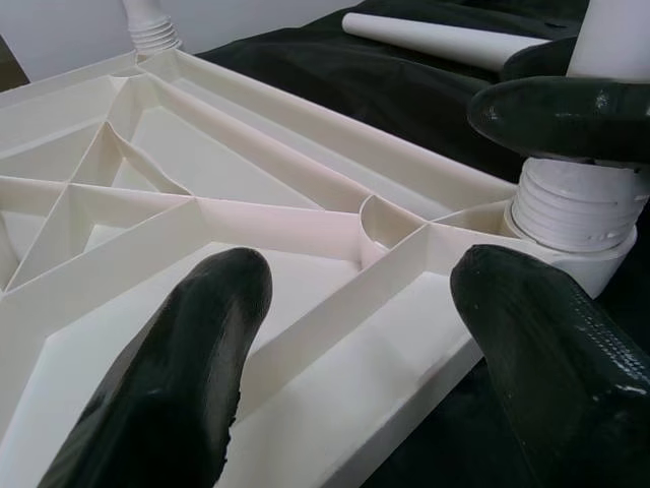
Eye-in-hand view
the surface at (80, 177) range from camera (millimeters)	268
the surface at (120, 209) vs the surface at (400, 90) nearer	surface at (120, 209)
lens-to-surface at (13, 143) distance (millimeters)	343
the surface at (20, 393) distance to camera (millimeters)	171
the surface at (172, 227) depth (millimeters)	228
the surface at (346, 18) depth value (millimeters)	516
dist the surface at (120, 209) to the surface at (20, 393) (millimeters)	115
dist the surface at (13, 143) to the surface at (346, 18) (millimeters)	388
